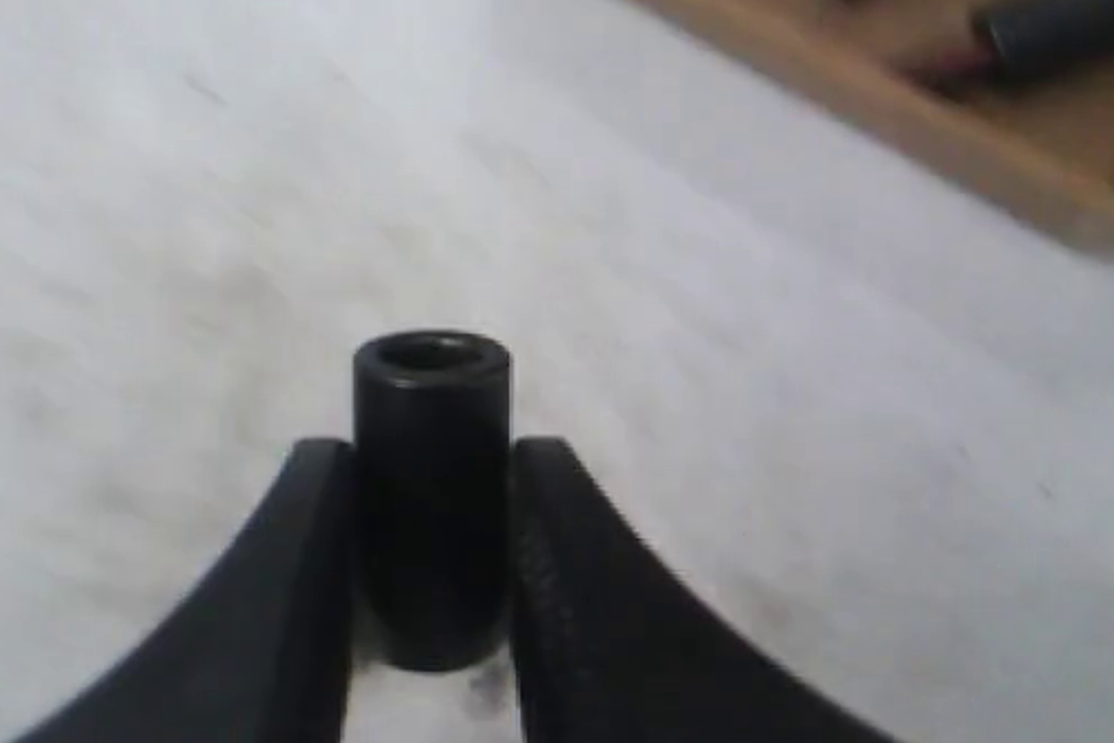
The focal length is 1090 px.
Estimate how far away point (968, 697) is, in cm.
25.6
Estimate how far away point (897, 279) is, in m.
0.277
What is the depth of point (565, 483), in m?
0.103
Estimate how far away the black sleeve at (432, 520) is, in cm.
11.2
